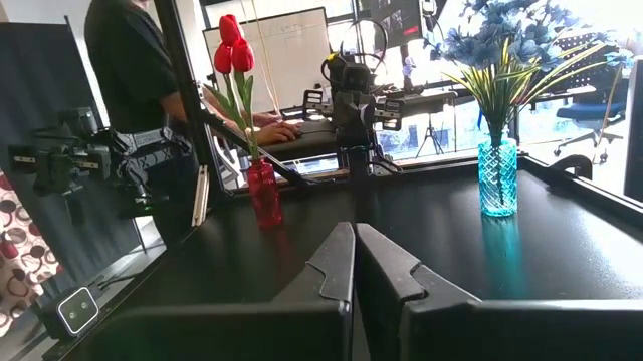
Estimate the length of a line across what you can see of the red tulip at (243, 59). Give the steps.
True size ~ 4.9 cm
Opposite edges: (243, 39), (243, 72)
Size in the image = 72 - 39 = 33 px
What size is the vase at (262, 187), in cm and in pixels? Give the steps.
True size ~ 13.1 cm
Opposite edges: (257, 159), (270, 225)
Size in the image = sqrt((270 - 257)**2 + (225 - 159)**2) = 67 px
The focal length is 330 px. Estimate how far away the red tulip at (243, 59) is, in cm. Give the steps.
Distance = focal length * true size / size in the image = 330 * 4.9 / 33 = 49.0 cm
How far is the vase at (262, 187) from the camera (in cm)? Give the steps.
Distance = focal length * true size / size in the image = 330 * 13.1 / 67 = 64.5 cm
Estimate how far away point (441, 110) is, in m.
1.140
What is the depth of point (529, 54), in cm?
36.1
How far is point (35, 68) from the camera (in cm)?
202.2
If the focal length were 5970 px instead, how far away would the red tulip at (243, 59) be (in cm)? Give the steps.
Distance = focal length * true size / size in the image = 5970 * 4.9 / 33 = 886.5 cm
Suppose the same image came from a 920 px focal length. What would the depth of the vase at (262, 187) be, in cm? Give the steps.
Distance = focal length * true size / size in the image = 920 * 13.1 / 67 = 179.9 cm
